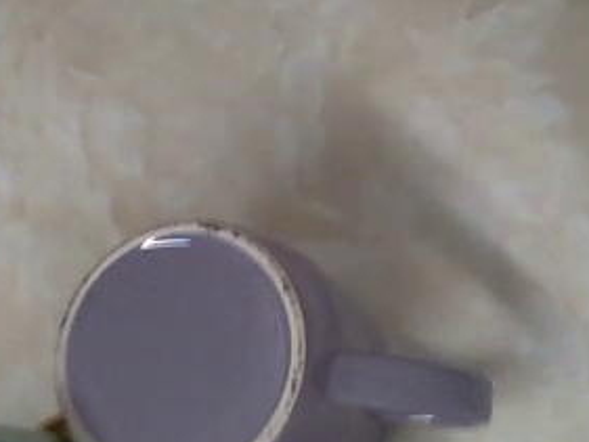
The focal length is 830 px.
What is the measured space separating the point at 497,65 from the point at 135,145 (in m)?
0.149

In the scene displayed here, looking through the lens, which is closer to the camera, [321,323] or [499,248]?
[321,323]

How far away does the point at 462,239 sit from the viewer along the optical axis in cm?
29.4

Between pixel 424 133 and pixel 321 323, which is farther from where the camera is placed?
pixel 424 133

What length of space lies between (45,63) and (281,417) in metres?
0.234

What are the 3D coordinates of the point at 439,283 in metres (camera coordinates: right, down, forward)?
(0.050, 0.022, 0.292)

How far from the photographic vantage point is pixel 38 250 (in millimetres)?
343

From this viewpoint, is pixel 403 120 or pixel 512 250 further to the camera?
pixel 403 120

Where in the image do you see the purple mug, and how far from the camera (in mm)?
(202, 373), 215 mm

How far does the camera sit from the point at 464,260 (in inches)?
11.50

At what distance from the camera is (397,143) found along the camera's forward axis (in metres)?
0.311

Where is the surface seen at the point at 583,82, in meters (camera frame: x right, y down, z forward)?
(0.102, -0.049, 0.298)

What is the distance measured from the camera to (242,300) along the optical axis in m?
0.218

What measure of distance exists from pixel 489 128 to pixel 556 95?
0.085 ft

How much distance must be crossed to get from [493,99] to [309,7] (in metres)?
0.087

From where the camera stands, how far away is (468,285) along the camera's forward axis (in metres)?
0.289

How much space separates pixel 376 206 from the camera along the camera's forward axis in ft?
1.006

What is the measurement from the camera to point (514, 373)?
0.277 meters
